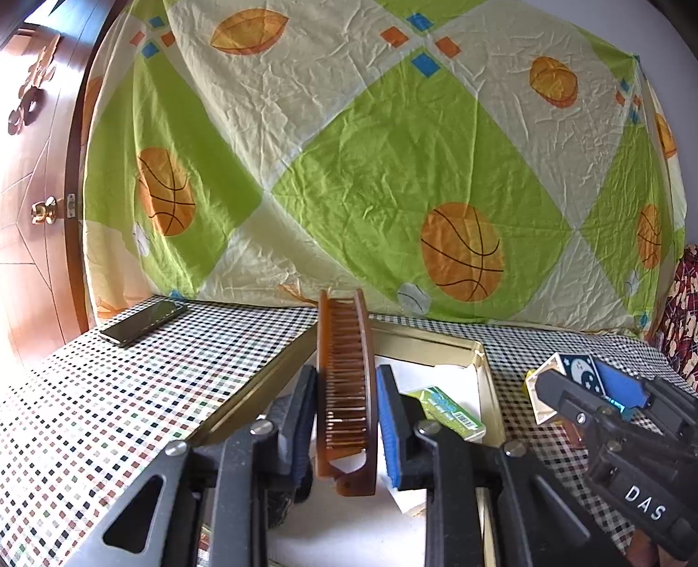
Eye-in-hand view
| the spot at (326, 363) distance to camera | 12 centimeters |
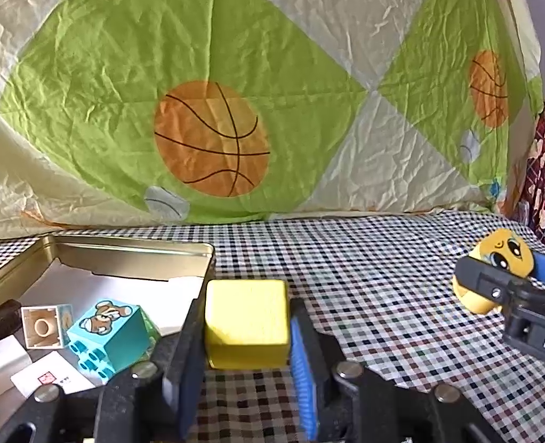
| the spot at (255, 401) distance to camera | 19 centimeters |
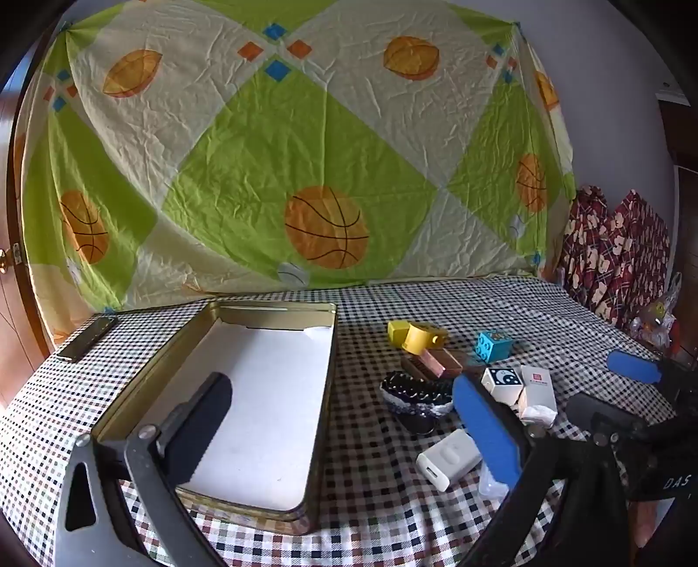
| the spot at (554, 304) distance to camera | 46 centimeters |
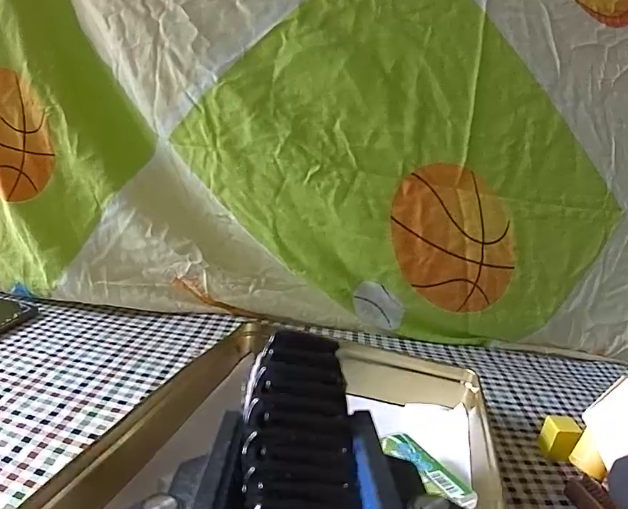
| the spot at (160, 414) distance to camera | 24 centimeters |
